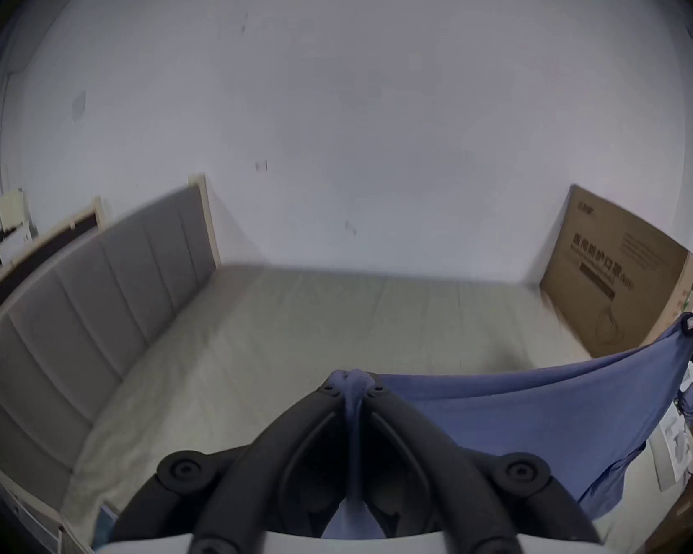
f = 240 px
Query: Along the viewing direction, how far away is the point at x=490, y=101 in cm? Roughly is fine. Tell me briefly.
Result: 56 cm, roughly.
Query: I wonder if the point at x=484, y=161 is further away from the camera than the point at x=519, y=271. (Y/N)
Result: N
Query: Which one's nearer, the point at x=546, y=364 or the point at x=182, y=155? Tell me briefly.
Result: It's the point at x=546, y=364.
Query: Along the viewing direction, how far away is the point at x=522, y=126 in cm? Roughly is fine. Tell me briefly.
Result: About 58 cm.
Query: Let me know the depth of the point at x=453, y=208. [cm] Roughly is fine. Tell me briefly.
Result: Somewhere near 79 cm.
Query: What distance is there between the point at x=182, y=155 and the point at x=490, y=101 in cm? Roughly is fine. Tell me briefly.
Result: About 118 cm.
